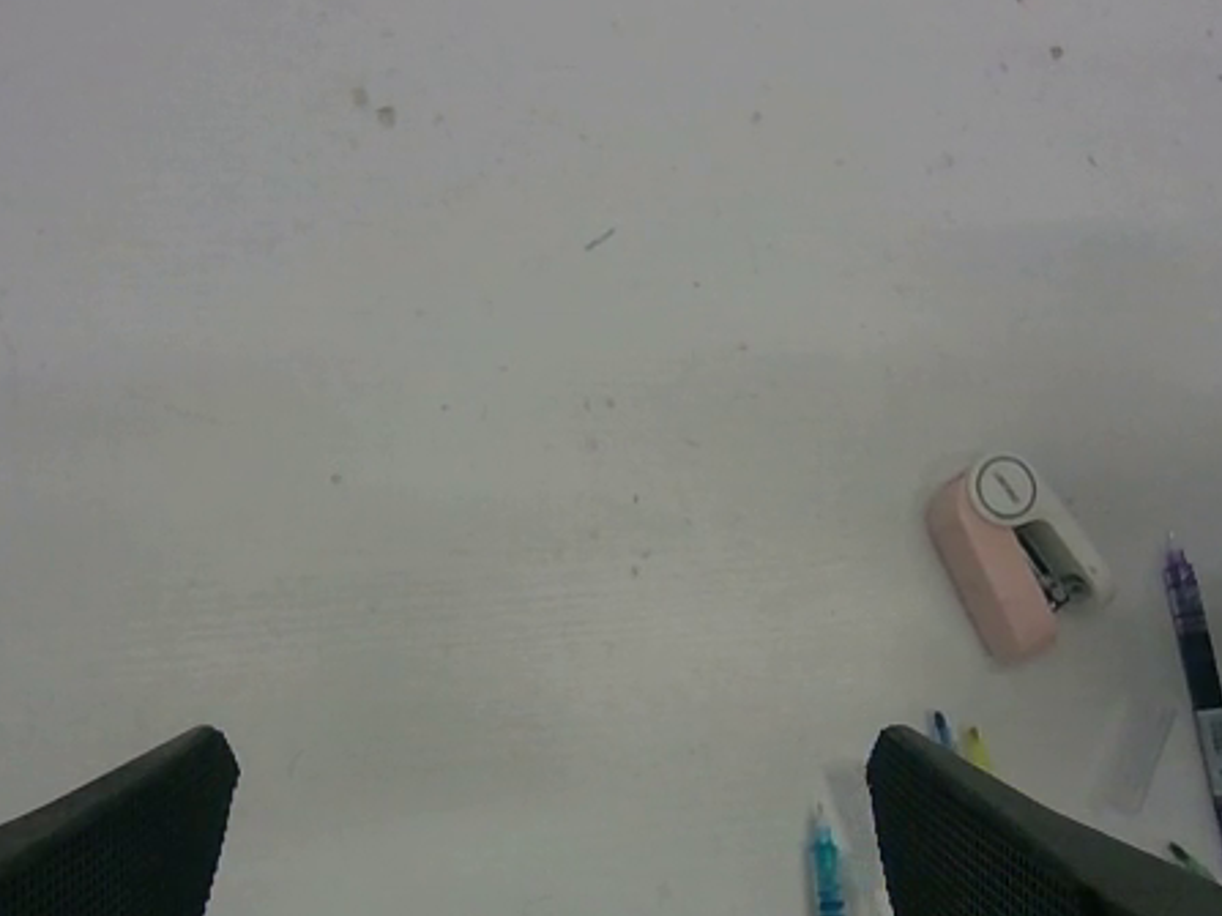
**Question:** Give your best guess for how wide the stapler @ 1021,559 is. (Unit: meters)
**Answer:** Maybe 0.043 meters.

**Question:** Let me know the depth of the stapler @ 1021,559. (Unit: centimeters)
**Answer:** Estimated at 34.8 centimeters.

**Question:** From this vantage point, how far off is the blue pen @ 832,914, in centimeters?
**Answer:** Around 33.9 centimeters.

